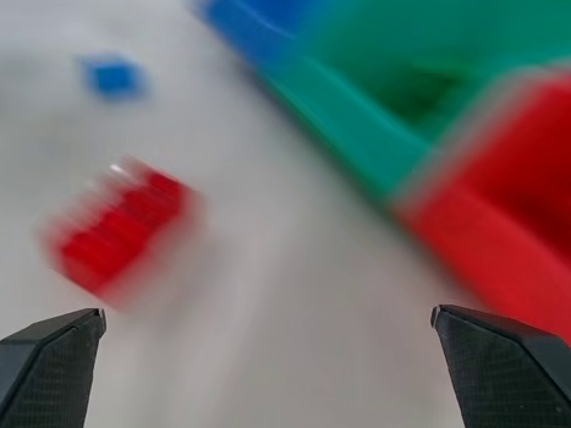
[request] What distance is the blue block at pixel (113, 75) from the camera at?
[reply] Estimated at 302 millimeters.
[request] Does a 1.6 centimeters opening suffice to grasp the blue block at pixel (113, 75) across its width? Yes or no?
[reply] no
